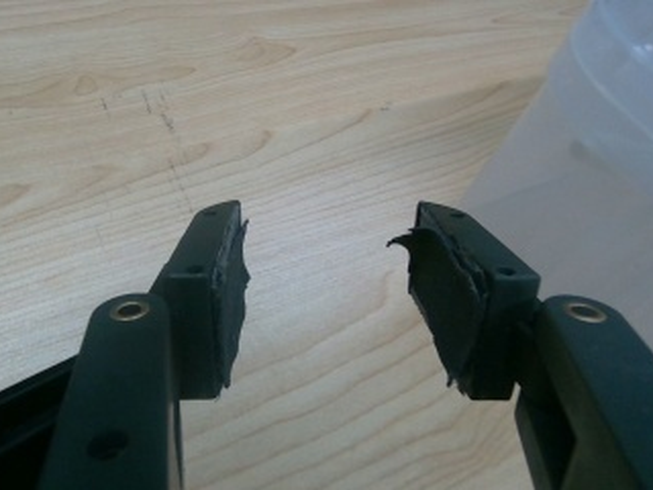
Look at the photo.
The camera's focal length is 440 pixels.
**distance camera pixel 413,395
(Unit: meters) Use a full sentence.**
Pixel 413,395 appears at a camera distance of 0.175 meters.

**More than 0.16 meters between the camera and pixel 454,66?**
Yep.

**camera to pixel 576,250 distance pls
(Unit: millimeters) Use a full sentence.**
The distance between the lens and pixel 576,250 is 153 millimeters.

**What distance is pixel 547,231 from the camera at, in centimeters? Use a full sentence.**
Pixel 547,231 sits 16.1 centimeters from the camera.

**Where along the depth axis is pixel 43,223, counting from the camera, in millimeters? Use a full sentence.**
Pixel 43,223 lies at roughly 176 millimeters from the camera.

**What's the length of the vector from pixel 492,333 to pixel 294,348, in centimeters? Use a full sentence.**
The Euclidean distance from pixel 492,333 to pixel 294,348 measures 10.3 centimeters.

